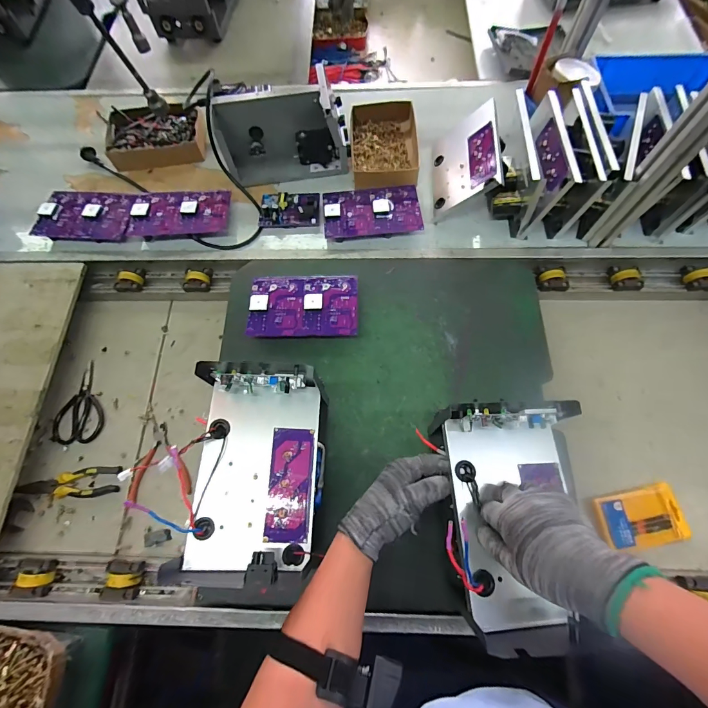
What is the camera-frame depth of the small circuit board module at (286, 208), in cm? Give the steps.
Opposite edges: (261, 210), (320, 211)
Real size parallel to the image plane: about 12.4 cm
Size in the image = sqrt((320 - 261)^2 + (211 - 210)^2) = 59 px
Focal length: about 360 px
Depth = focal length * real size / size in the image = 360 * 12.4 / 59 = 75.7 cm
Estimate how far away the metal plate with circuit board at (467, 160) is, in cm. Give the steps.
Opposite edges: (493, 99), (435, 222)
Real size parallel to the image plane: about 28.2 cm
Size in the image = sqrt((493 - 435)^2 + (222 - 99)^2) = 136 px
Depth = focal length * real size / size in the image = 360 * 28.2 / 136 = 74.6 cm
